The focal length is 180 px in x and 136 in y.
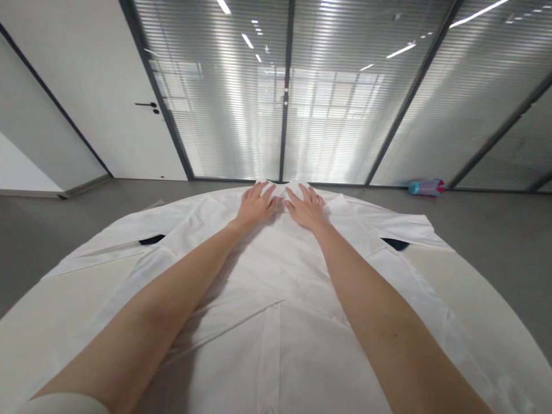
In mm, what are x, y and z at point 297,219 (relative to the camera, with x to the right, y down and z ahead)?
(52, 39, 431)

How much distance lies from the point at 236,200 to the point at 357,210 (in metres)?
0.352

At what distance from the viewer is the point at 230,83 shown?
9.675ft

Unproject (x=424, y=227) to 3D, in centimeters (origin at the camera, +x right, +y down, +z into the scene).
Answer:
(38.2, 7.1, 45.1)

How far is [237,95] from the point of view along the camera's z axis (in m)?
3.173

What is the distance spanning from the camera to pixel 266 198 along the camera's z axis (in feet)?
1.472

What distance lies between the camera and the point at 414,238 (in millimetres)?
419

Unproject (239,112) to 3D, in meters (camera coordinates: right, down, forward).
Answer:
(-0.652, -2.280, 3.346)

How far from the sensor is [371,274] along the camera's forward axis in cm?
28.2

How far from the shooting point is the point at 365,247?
1.248 feet

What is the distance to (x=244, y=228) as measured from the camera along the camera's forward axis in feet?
1.263

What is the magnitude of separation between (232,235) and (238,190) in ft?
0.957

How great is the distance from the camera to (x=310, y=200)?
0.466 metres

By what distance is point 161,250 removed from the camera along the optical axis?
1.214 feet

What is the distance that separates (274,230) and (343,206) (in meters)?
0.219
